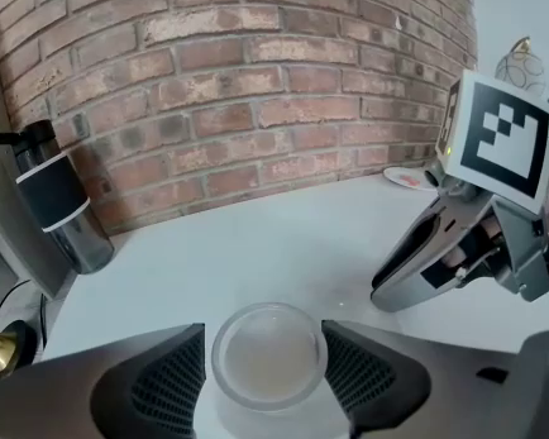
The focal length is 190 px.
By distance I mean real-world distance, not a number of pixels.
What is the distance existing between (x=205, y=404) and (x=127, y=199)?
369 mm

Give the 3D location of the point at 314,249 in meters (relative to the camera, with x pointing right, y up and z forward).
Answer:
(0.056, -0.042, 0.264)

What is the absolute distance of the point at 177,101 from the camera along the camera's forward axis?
0.911 feet

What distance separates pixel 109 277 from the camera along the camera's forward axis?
23.6 centimetres

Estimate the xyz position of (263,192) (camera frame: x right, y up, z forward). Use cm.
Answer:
(-2.3, 5.8, 41.5)

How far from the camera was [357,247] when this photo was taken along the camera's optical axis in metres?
0.26

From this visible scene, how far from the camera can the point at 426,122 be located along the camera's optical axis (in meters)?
0.47

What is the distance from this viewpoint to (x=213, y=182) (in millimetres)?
368

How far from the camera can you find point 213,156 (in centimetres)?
34.4

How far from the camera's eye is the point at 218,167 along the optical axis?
357mm

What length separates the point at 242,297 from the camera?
0.671ft

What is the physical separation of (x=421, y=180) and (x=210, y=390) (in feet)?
1.94

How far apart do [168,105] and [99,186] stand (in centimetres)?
20.4

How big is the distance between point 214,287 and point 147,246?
179 mm

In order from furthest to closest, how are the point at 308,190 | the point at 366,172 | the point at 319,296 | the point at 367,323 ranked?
1. the point at 366,172
2. the point at 308,190
3. the point at 319,296
4. the point at 367,323

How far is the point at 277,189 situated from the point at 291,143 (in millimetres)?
102

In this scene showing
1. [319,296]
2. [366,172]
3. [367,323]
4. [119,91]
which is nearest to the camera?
[367,323]

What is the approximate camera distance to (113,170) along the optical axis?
28.6 cm

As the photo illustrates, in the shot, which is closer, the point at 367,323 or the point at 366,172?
the point at 367,323

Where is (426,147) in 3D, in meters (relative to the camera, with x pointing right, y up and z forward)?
(0.495, 0.241, 0.516)

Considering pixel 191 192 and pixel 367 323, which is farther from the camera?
pixel 191 192

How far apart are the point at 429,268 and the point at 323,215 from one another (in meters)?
0.23
